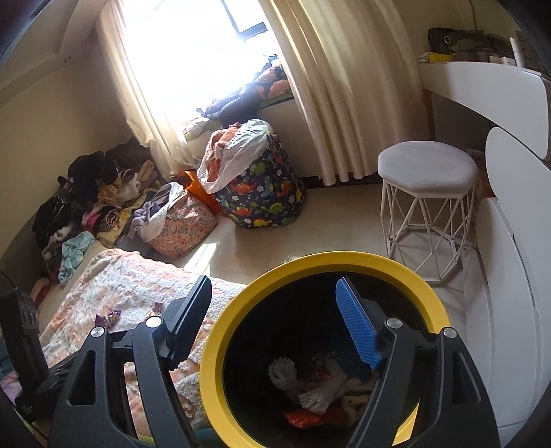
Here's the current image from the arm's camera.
(1) Locate the bin with one point. It may not be in the frame, in which case answer NOT_FOUND.
Solution: x=344, y=264
(2) Find the stool and give the pixel. It may not be in the frame, in which case answer NOT_FOUND.
Solution: x=427, y=165
(3) Point to the dinosaur-print bag. It may not be in the frame, in which case answer NOT_FOUND.
Solution: x=265, y=193
(4) Does the camera see pixel x=220, y=334 from a shorter distance than pixel x=301, y=375? (Y/N)
Solution: Y
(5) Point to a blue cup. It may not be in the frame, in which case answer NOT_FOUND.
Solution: NOT_FOUND
